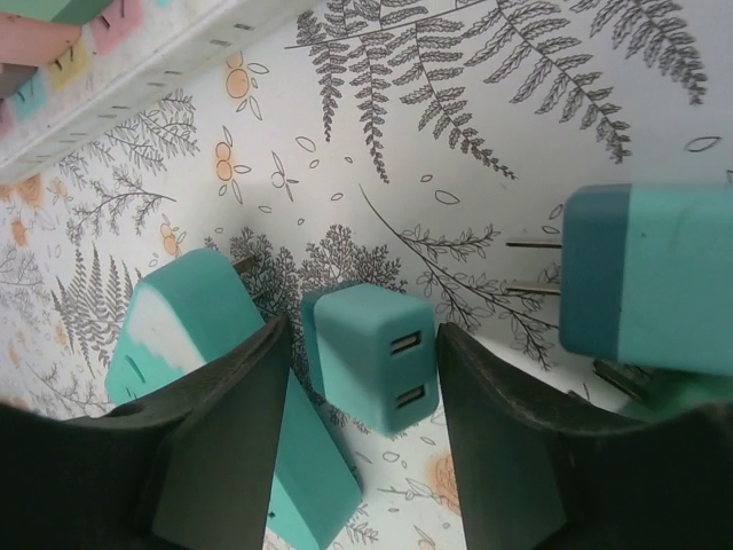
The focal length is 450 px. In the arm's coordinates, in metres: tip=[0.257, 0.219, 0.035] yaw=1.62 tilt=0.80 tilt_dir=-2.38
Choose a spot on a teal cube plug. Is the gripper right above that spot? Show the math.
Teal cube plug: pixel (369, 359)
Where the gripper would land: (363, 331)
Offset right in the image ≈ 0.012 m
Offset up in the image ≈ 0.000 m
Image right, in the arm's axes = (cos(yaw), sin(yaw)) = (cos(1.62), sin(1.62)) = (-0.049, 0.999)
Image up, in the arm's axes = (-sin(yaw), cos(yaw)) = (-0.999, -0.049)
Move = offset right × image right + offset up × image up = 0.012 × (-0.049, 0.999) + 0.000 × (-0.999, -0.049) = (-0.001, 0.012) m
New position = tip + move = (0.257, 0.219) + (-0.001, 0.012) = (0.256, 0.231) m
Distance to move = √((-0.001)² + 0.012²) = 0.012 m
Lined up (within 0.02 m)? 0.012 < 0.02, so yes
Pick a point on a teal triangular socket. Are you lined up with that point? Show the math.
Teal triangular socket: pixel (189, 327)
Where the gripper would land: (363, 331)
Offset right in the image ≈ -0.058 m
Offset up in the image ≈ -0.003 m
Image right, in the arm's axes = (cos(yaw), sin(yaw)) = (cos(1.62), sin(1.62)) = (-0.049, 0.999)
Image up, in the arm's axes = (-sin(yaw), cos(yaw)) = (-0.999, -0.049)
Move = offset right × image right + offset up × image up = -0.058 × (-0.049, 0.999) + (-0.003) × (-0.999, -0.049) = (0.006, -0.058) m
New position = tip + move = (0.257, 0.219) + (0.006, -0.058) = (0.263, 0.161) m
Distance to move = √(0.006² + (-0.058)²) = 0.058 m
Lined up (within 0.02 m)? 0.058 ≥ 0.02, so no
